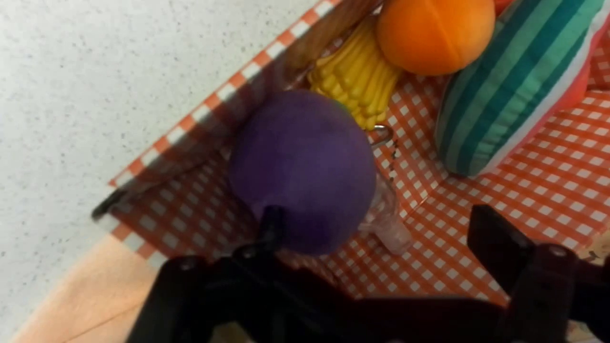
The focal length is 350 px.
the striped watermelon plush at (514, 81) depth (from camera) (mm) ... 178
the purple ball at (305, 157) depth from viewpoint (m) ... 0.149
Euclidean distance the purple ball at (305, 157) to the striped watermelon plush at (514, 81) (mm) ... 117
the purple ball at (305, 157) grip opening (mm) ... 64
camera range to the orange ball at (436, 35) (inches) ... 6.5
